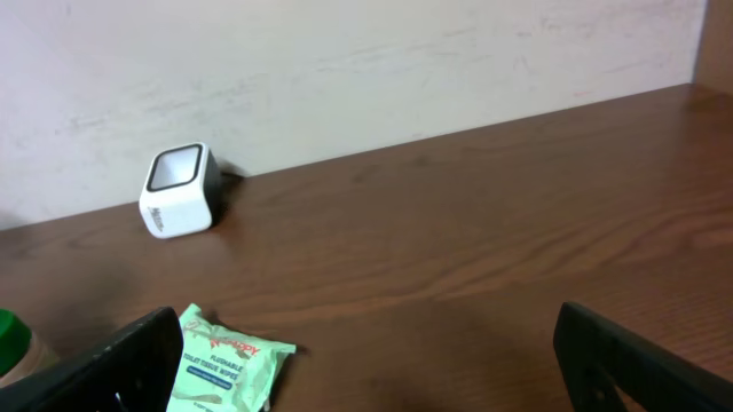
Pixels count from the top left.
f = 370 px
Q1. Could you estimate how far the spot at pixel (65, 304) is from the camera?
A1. 42.0 cm.

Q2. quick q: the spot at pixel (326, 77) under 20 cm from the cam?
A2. Nope.

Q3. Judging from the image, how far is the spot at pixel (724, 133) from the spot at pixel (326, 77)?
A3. 51.9 cm.

